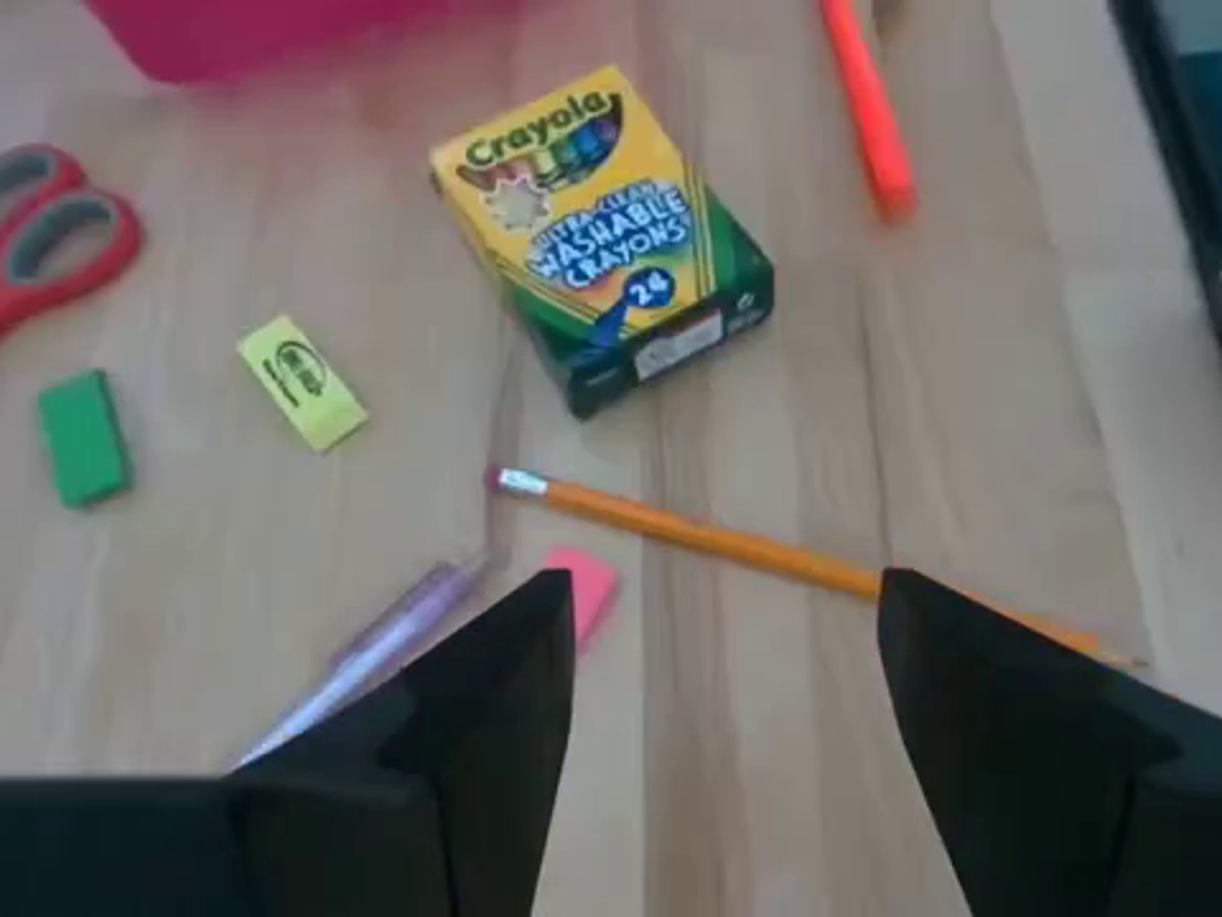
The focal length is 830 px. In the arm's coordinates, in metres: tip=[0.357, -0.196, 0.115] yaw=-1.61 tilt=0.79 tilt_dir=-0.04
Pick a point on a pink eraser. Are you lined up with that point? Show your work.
Pink eraser: at (594, 582)
Spot straight below the gripper: (698, 732)
Error right in the picture ≈ -0.029 m
Error up in the picture ≈ 0.040 m
Picture right, in the arm's axes = (cos(yaw), sin(yaw)) = (cos(-1.61), sin(-1.61)) = (-0.039, -0.999)
Picture up, in the arm's axes = (-sin(yaw), cos(yaw)) = (0.999, -0.039)
Move = error right * picture right + error up * picture up = -0.029 * (-0.039, -0.999) + 0.040 * (0.999, -0.039) = (0.041, 0.027) m
New position = tip + move = (0.357, -0.196) + (0.041, 0.027) = (0.398, -0.169) m
Distance to move = sqrt(0.041^2 + 0.027^2) = 0.049 m
Lined up (within 0.02 m)? 0.049 >= 0.02, so no
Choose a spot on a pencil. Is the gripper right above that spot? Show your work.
Pencil: at (759, 551)
Spot straight below the gripper: (698, 732)
Error right in the picture ≈ 0.018 m
Error up in the picture ≈ 0.049 m
Picture right, in the arm's axes = (cos(yaw), sin(yaw)) = (cos(-1.61), sin(-1.61)) = (-0.039, -0.999)
Picture up, in the arm's axes = (-sin(yaw), cos(yaw)) = (0.999, -0.039)
Move = error right * picture right + error up * picture up = 0.018 * (-0.039, -0.999) + 0.049 * (0.999, -0.039) = (0.048, -0.020) m
New position = tip + move = (0.357, -0.196) + (0.048, -0.020) = (0.405, -0.216) m
Distance to move = sqrt(0.048^2 + (-0.020)^2) = 0.052 m
Lined up (within 0.02 m)? 0.052 >= 0.02, so no
